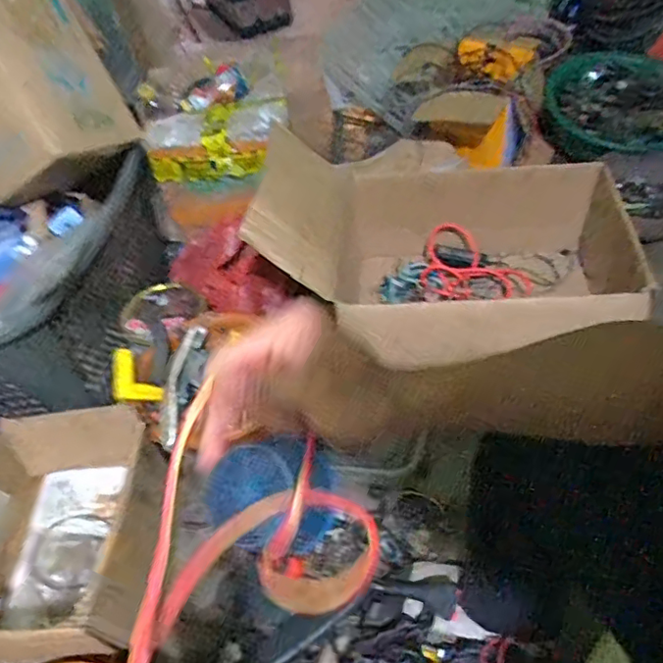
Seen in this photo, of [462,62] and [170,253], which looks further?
[462,62]

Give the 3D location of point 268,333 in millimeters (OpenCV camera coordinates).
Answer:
(-31, 2, 284)

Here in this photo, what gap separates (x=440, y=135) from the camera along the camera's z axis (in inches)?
53.52

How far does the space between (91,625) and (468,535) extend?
0.501 meters

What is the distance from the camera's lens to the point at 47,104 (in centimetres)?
92.1

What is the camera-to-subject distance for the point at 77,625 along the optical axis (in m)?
0.636

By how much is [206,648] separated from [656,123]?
1.307m

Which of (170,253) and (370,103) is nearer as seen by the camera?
(170,253)

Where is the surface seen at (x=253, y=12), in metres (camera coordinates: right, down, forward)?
(-0.239, -0.995, 1.864)

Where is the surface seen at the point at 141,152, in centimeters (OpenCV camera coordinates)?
(-32.9, -31.0, 103.8)

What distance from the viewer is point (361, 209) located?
1.217 meters

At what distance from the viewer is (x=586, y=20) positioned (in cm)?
164.8

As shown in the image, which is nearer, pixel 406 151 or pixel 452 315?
pixel 452 315

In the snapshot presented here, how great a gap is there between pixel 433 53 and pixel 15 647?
1.347 metres

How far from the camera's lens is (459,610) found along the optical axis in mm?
695

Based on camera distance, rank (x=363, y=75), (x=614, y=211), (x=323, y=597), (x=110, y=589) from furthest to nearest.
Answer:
(x=363, y=75) → (x=614, y=211) → (x=110, y=589) → (x=323, y=597)

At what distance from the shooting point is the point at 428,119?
50.15 inches

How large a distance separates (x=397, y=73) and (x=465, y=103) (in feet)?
0.692

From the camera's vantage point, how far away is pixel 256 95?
110.3 cm

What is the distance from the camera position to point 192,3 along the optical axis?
2.557 metres

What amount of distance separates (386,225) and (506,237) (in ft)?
1.015

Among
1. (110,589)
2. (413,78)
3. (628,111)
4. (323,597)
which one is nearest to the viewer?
(323,597)

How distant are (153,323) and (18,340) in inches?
9.74
